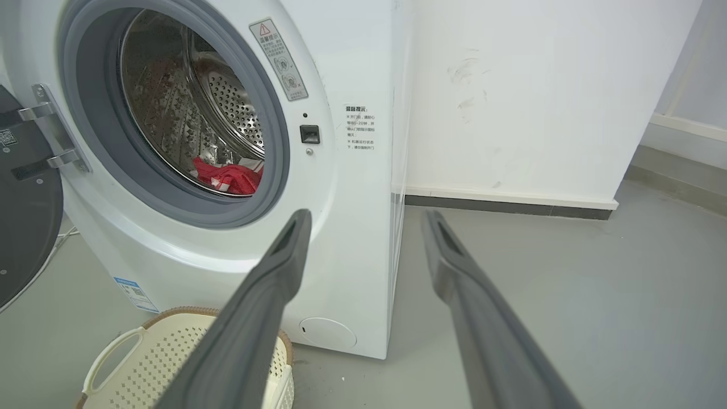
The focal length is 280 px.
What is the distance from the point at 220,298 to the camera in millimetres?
547

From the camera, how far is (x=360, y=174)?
32.9 cm

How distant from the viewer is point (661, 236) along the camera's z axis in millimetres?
835

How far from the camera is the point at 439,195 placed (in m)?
1.000

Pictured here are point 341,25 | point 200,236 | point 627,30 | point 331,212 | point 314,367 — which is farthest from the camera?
point 627,30

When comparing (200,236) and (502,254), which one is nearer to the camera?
(200,236)

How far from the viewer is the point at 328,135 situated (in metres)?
0.328

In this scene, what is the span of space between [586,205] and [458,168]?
17.10 inches

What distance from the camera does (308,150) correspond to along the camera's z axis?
1.132 feet

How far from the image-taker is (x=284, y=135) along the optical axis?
0.347 meters

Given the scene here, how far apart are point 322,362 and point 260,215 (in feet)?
1.190

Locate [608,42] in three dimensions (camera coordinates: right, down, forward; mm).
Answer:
(622, -395, 673)

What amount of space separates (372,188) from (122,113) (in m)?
0.452

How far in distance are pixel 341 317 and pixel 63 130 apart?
538mm

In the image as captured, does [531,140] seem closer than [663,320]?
No

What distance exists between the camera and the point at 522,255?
813 mm

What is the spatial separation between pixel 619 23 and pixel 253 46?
86.6cm

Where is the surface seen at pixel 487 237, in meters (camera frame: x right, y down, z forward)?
(0.402, 0.119, 0.885)

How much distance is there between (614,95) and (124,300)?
1431 millimetres

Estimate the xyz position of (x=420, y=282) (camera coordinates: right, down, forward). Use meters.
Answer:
(0.159, 0.220, 0.751)

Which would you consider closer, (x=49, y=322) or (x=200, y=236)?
(x=200, y=236)

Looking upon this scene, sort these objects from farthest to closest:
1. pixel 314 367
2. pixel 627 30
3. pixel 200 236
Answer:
pixel 627 30, pixel 314 367, pixel 200 236

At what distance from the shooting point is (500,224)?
936mm
